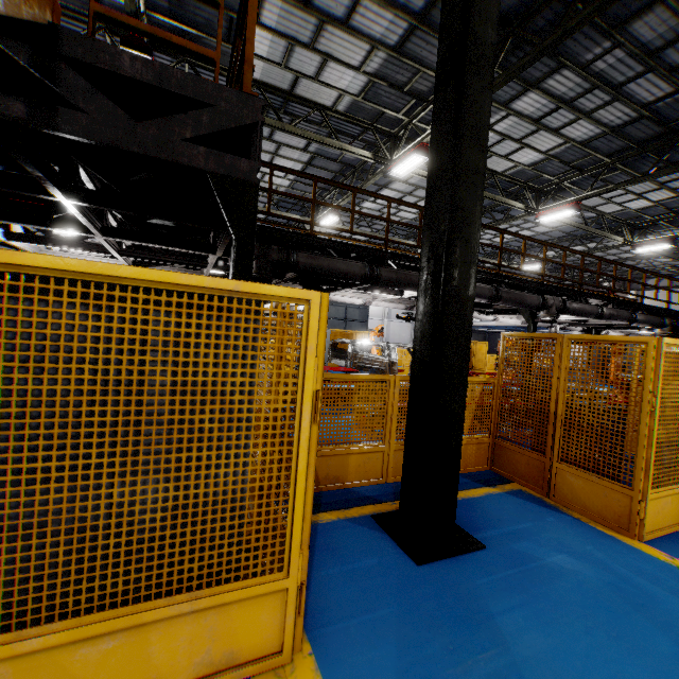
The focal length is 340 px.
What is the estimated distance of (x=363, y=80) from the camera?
31.4ft

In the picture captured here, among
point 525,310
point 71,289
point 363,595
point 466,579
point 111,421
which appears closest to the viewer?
point 71,289

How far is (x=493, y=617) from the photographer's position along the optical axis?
2.52 metres

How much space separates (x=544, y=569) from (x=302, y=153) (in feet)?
48.4

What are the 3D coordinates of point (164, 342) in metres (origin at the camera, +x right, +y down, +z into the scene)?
(-0.93, 0.01, 1.82)

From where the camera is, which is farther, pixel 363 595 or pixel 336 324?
pixel 336 324

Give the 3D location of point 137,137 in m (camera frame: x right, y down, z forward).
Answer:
(-1.70, -1.70, 2.86)

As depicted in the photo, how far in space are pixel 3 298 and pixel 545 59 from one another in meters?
11.7

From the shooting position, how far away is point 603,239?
19.5m

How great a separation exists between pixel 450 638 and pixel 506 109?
12.6 meters

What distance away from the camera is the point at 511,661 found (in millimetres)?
2180

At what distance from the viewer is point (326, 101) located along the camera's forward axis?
416 inches

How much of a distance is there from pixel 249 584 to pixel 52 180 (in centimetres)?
462

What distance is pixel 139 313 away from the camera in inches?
66.0

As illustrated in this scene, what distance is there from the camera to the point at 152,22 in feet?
27.1

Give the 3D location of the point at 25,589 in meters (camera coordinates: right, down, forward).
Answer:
(-1.50, 1.19, 1.62)

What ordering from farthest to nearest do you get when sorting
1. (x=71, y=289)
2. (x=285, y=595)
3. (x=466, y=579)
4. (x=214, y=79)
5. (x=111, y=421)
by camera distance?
(x=214, y=79) → (x=466, y=579) → (x=285, y=595) → (x=111, y=421) → (x=71, y=289)

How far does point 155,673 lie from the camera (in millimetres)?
1779

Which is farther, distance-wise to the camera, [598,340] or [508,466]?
[508,466]

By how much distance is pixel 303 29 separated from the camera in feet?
26.6

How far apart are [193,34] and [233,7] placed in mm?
1493

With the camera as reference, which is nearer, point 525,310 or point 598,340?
point 598,340

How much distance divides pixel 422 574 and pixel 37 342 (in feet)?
10.5
